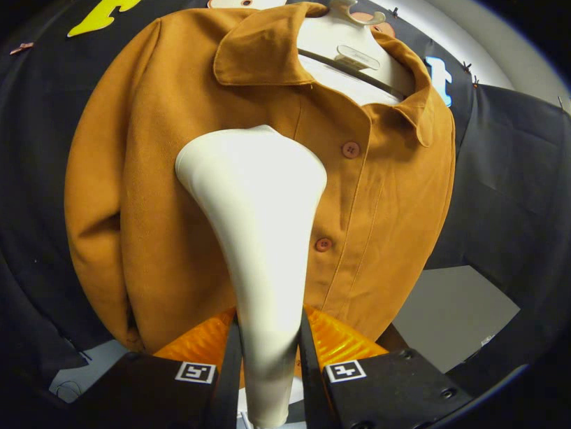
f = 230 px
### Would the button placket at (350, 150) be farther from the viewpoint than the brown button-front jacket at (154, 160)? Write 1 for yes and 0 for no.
1

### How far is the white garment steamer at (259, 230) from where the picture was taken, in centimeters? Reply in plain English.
The distance from the camera to the white garment steamer at (259, 230) is 10.9 centimeters.

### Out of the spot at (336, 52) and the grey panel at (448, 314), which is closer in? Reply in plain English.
Of the spot at (336, 52) and the grey panel at (448, 314), nearest the camera position is the spot at (336, 52).

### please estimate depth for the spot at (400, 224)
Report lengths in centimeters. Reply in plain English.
From where the picture was taken, the spot at (400, 224) is about 23.1 centimeters away.

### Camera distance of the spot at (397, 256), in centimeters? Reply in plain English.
Looking through the camera, the spot at (397, 256) is about 24.6 centimeters away.

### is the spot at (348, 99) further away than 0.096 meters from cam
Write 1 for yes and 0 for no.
1

